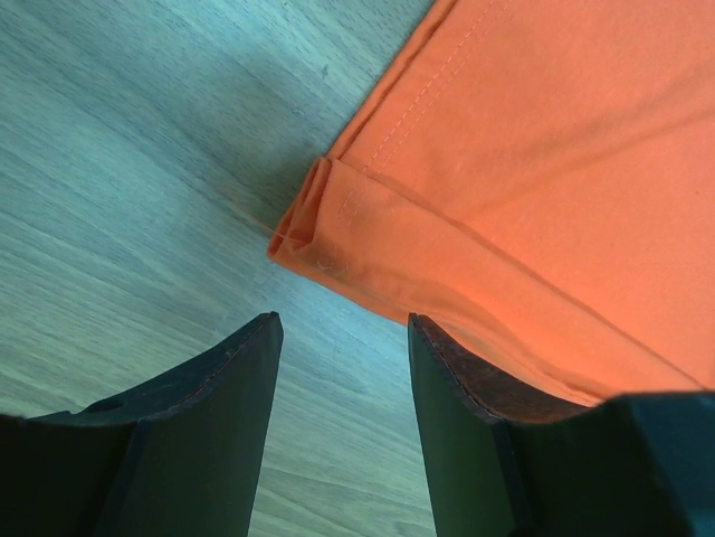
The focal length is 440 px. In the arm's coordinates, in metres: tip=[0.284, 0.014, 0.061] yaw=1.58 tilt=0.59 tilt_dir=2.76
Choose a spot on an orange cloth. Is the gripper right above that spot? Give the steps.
Orange cloth: pixel (515, 192)
Going straight down, the gripper lands at: (320, 275)
Gap right in the picture ≈ 0.092 m
Gap up in the picture ≈ 0.031 m
Picture right, in the arm's axes = (cos(yaw), sin(yaw)) = (cos(1.58), sin(1.58)) = (-0.009, 1.000)
Picture up, in the arm's axes = (-sin(yaw), cos(yaw)) = (-1.000, -0.009)
Move = gap right × picture right + gap up × picture up = 0.092 × (-0.009, 1.000) + 0.031 × (-1.000, -0.009) = (-0.032, 0.092) m
Goal = tip + move = (0.284, 0.014) + (-0.032, 0.092) = (0.252, 0.106) m
Distance to move = √((-0.032)² + 0.092²) = 0.097 m
Lined up (within 0.02 m)? 0.097 ≥ 0.02, so no
